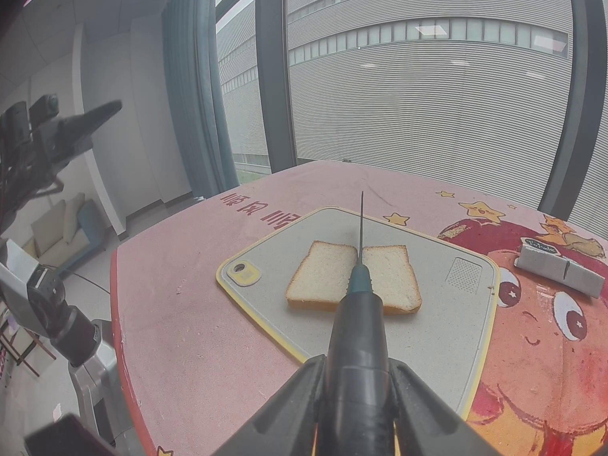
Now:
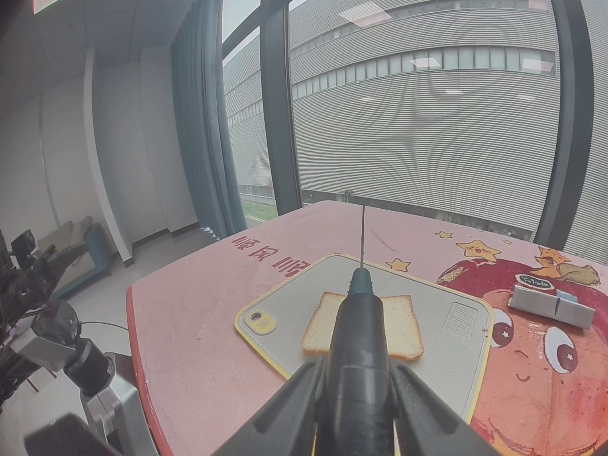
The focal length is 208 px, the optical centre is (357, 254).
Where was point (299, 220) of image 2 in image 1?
[292, 177]
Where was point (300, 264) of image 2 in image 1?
[290, 217]
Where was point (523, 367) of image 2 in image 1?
[532, 330]
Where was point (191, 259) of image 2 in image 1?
[178, 218]
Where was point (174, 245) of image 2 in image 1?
[168, 216]
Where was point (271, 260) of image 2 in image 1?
[260, 214]
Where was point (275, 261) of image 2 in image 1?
[264, 215]
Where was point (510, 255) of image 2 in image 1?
[515, 218]
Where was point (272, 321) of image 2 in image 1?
[256, 272]
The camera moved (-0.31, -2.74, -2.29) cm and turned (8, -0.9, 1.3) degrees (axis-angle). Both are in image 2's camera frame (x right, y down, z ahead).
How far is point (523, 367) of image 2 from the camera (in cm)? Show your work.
In image 1: (532, 330)
Lens distortion: too large to triangulate
Depth ≈ 15.4 cm
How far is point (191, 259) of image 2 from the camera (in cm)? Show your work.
In image 1: (178, 218)
Lens distortion: too large to triangulate
Depth ≈ 36.2 cm
